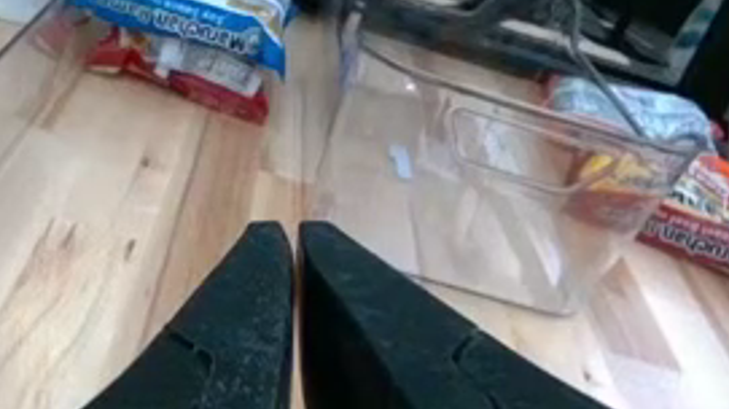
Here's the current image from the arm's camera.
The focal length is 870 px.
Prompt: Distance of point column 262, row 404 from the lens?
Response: That's 6.4 cm.

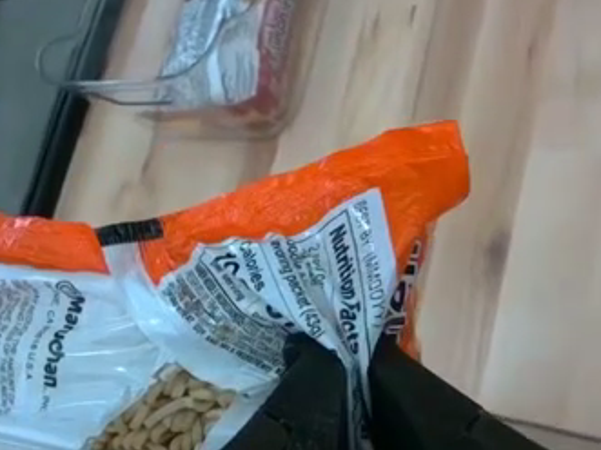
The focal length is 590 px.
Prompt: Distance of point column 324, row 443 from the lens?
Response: That's 6.5 cm.

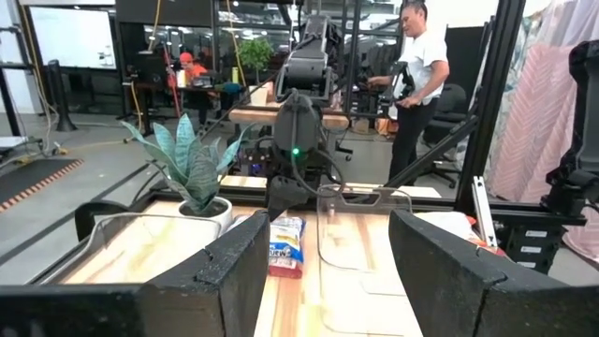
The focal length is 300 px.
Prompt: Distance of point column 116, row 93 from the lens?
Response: That's 476.2 cm.

